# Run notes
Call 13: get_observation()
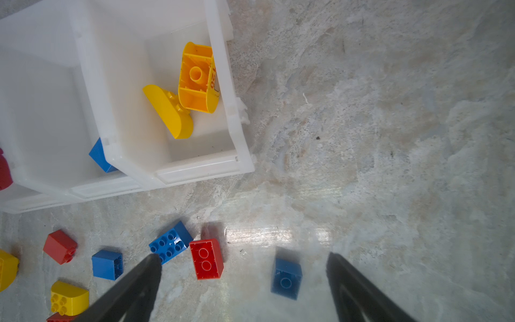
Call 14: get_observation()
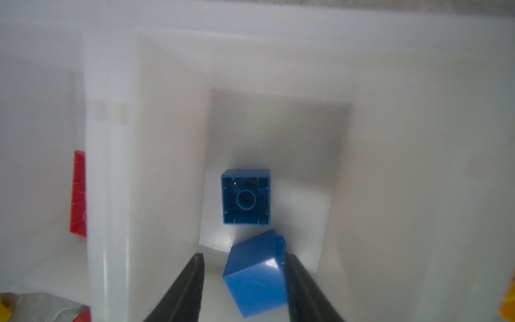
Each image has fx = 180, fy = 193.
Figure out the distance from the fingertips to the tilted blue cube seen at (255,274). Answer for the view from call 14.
0.028 m
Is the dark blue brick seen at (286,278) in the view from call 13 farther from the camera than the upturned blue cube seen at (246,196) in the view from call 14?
Yes
